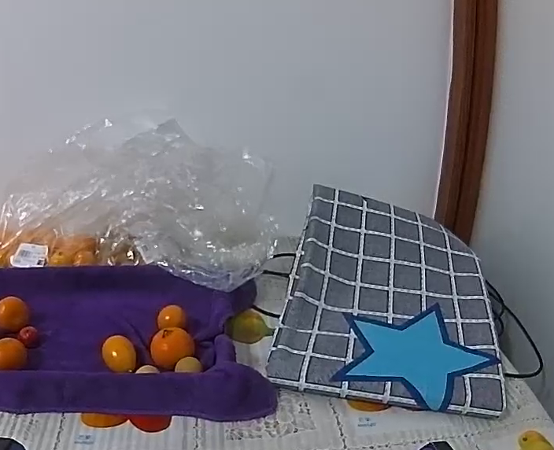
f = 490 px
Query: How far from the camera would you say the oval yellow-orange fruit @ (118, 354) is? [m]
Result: Approx. 0.431 meters
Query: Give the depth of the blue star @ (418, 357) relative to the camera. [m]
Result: Approx. 0.458 meters
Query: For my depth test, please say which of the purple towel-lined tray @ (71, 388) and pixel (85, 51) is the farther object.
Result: Pixel (85, 51)
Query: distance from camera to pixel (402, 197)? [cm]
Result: Approx. 80.1 centimeters
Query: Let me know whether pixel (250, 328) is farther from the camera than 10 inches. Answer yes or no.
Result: Yes
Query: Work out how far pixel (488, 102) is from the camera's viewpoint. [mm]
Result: Approx. 692 millimeters
